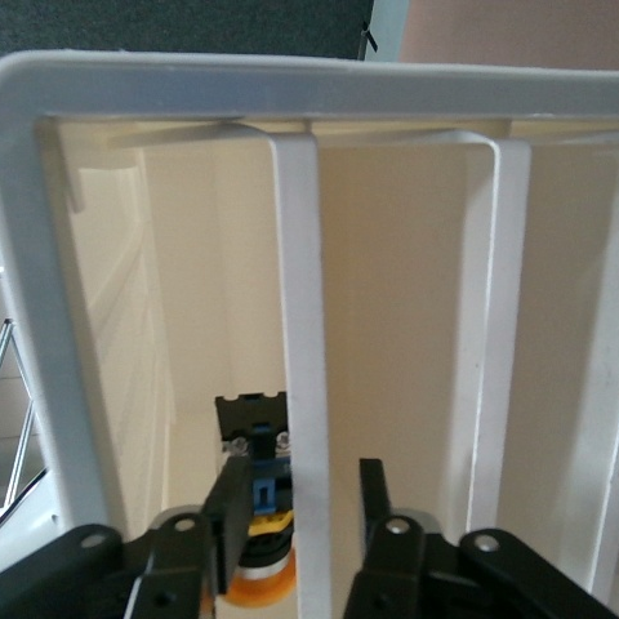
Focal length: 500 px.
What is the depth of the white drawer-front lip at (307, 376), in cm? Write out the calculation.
True size ≈ 1.2 cm
Endpoints: (285, 378), (325, 375)
Size in the image = √((325 - 285)² + (378 - 375)²) = 40 px
Depth = focal length · true size / size in the image = 500 · 1.2 / 40 = 15.0 cm
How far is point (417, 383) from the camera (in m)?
0.217
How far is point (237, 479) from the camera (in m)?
0.147
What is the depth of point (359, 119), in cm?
12.5
